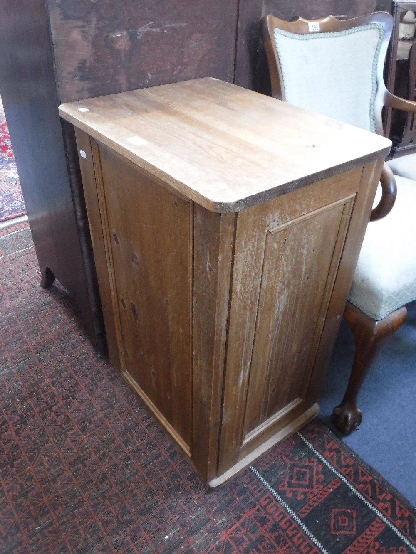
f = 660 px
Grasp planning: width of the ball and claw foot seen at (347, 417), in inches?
Roughly 3.3 inches.
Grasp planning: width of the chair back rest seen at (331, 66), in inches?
Roughly 15.9 inches.
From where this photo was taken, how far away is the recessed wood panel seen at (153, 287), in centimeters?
153.8 centimeters, roughly.
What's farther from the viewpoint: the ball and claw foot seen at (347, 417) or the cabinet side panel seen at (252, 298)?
The ball and claw foot.
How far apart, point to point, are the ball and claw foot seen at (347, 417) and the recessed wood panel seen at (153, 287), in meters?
Approximately 0.688 meters.
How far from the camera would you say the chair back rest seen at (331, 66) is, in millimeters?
2009 millimeters, roughly.
